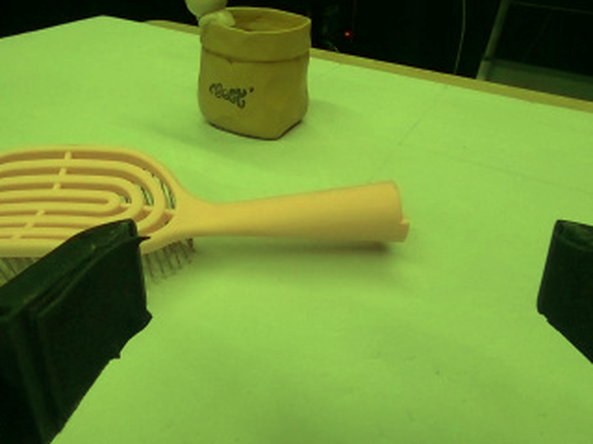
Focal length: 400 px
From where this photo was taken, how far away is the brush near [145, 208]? 18.8 cm
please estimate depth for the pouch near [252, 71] 27.1 cm
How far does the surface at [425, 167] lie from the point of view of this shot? 27.4 cm
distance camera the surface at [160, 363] 15.6 cm
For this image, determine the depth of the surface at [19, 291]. 6.1 cm
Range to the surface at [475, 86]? 45.2 cm
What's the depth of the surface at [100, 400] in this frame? 14.5 cm
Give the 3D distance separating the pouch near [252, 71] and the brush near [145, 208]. 13.2 cm
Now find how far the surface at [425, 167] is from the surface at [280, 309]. 15.6 cm
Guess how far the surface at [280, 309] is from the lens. 17.8 cm
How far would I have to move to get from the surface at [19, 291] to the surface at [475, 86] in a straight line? 49.0 cm
